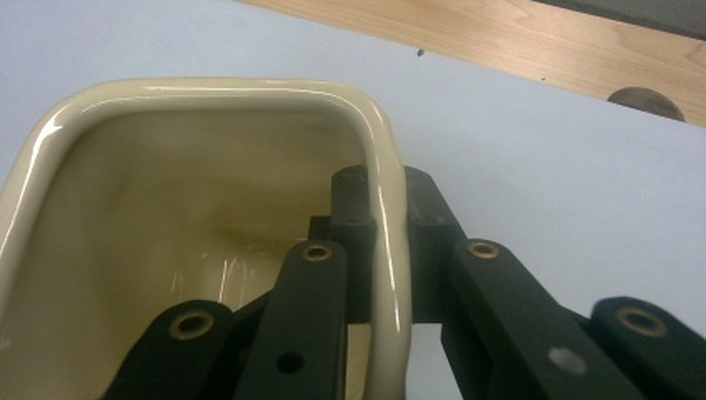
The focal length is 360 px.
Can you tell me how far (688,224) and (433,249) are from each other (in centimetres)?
18.9

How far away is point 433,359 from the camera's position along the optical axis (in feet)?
0.530

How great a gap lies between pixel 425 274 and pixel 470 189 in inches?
4.99

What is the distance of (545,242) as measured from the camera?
0.599ft

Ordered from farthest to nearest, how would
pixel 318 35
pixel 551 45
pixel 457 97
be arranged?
pixel 551 45 > pixel 318 35 > pixel 457 97

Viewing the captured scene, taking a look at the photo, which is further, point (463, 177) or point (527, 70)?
point (527, 70)

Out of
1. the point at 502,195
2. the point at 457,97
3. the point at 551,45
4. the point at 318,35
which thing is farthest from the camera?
the point at 551,45

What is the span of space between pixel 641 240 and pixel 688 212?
32mm

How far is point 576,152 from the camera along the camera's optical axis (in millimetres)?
203

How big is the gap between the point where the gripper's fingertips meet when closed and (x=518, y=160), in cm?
12.5

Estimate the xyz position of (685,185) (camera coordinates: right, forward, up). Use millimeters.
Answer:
(180, 194, 7)

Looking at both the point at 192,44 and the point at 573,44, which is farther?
the point at 573,44

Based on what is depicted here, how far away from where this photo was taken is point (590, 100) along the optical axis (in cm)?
21.6

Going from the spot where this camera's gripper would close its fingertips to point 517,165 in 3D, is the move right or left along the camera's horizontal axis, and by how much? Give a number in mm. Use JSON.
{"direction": "right", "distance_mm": 82}

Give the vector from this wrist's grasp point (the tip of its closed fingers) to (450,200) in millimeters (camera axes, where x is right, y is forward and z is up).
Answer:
(43, 79, 6)

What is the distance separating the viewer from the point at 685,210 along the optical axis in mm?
189

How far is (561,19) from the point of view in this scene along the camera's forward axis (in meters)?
0.271

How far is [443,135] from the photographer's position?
20.7cm

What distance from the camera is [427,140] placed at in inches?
8.12

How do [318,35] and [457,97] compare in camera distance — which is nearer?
[457,97]

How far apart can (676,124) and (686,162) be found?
26mm

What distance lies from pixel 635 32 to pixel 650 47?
0.63 inches

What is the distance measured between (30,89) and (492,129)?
0.282 m

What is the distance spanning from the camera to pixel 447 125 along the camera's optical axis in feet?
0.689

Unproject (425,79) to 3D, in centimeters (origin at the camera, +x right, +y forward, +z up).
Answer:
(4.5, 22.4, 7.4)

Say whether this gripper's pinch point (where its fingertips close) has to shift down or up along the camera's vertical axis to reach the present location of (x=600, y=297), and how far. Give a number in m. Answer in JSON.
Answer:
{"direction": "down", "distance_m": 0.040}

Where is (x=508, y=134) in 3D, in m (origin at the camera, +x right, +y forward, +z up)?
(0.090, 0.207, 0.038)
